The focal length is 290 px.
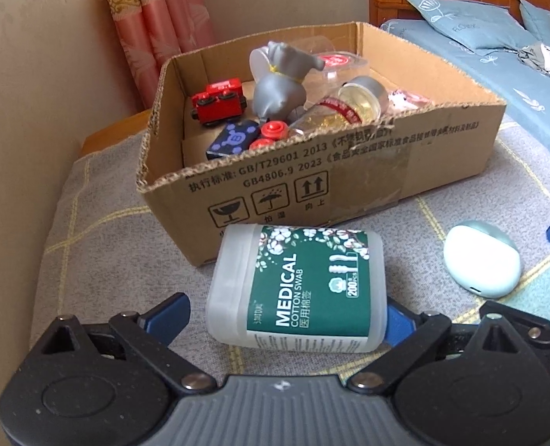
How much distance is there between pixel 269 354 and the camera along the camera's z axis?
0.15 m

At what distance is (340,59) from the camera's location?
247mm

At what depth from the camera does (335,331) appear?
0.12 metres

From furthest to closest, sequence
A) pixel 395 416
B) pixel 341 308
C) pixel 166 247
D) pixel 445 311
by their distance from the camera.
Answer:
pixel 166 247
pixel 445 311
pixel 341 308
pixel 395 416

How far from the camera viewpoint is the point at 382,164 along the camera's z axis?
0.532 ft

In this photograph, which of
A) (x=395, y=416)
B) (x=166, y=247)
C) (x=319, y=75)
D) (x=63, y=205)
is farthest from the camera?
(x=63, y=205)

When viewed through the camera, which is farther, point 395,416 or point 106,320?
point 106,320

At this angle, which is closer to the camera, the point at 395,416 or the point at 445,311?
the point at 395,416

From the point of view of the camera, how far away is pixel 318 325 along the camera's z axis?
119mm

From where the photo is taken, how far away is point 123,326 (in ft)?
0.28

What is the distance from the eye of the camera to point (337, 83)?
0.23 metres

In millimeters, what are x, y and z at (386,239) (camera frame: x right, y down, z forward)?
(75, 11, 185)

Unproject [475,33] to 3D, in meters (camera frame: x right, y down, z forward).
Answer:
(0.728, -0.703, 0.697)

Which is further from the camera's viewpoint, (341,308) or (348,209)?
(348,209)

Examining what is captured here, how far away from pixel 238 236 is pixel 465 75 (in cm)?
22.3

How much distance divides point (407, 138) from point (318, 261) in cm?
8.9

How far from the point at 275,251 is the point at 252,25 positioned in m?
1.27

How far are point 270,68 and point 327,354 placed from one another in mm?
215

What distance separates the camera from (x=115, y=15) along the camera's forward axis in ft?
1.35

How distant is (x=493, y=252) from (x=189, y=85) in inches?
13.78

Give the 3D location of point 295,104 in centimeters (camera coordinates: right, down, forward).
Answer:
(1.6, -9.5, 21.8)

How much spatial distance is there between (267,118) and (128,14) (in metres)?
0.48

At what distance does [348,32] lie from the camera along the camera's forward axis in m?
0.31
